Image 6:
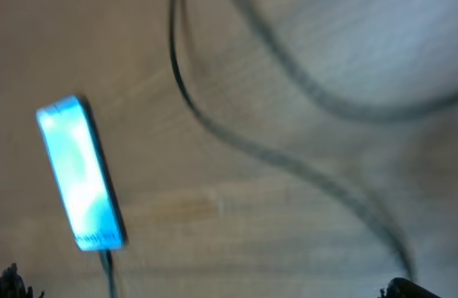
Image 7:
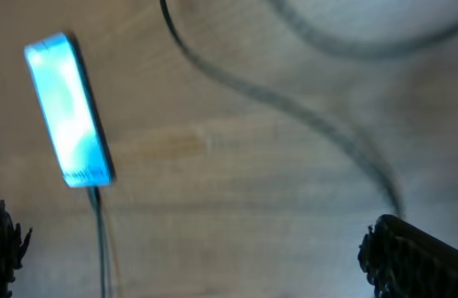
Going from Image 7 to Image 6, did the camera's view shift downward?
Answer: no
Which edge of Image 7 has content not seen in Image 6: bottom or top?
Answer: bottom
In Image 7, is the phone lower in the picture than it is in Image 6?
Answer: no
